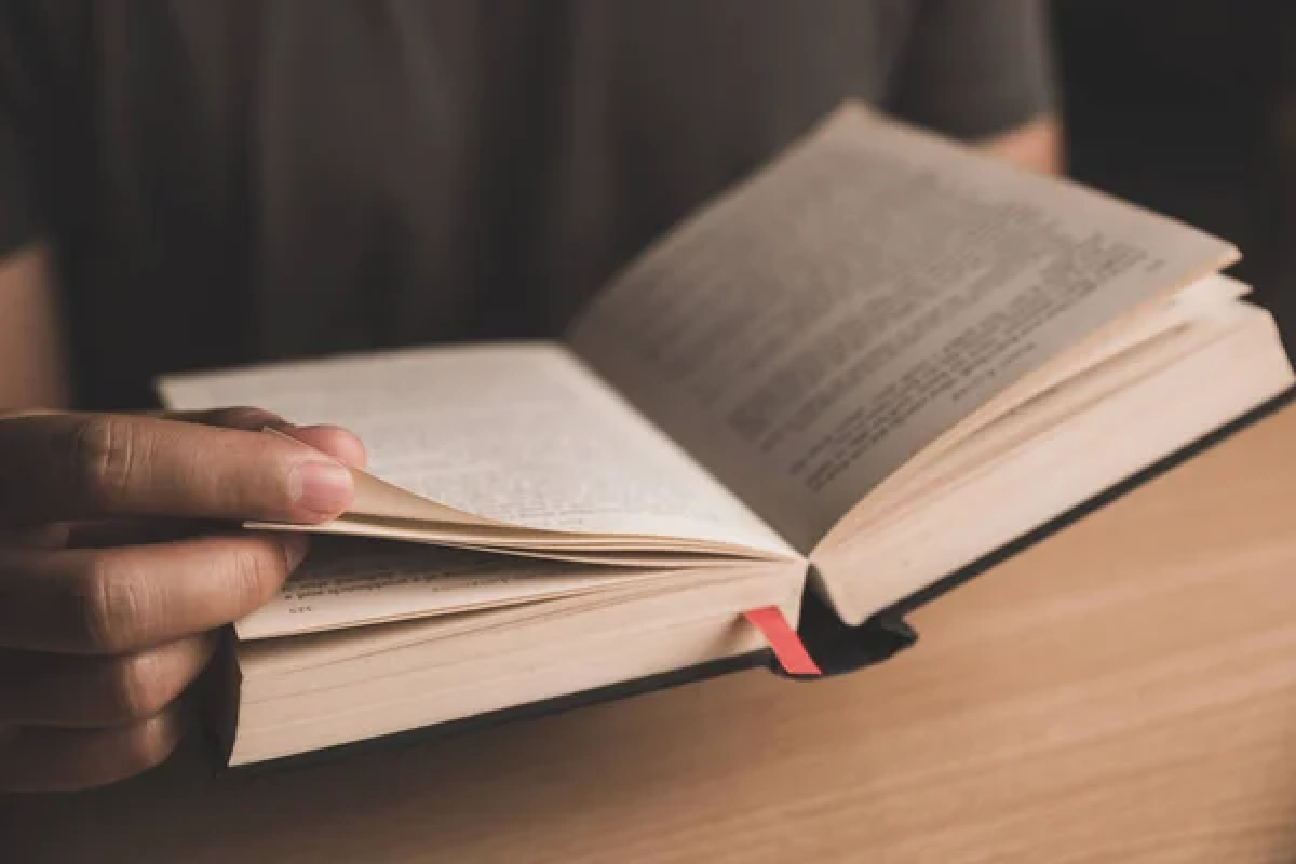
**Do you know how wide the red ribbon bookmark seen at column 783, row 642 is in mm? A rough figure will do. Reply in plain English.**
Maybe 6 millimetres.

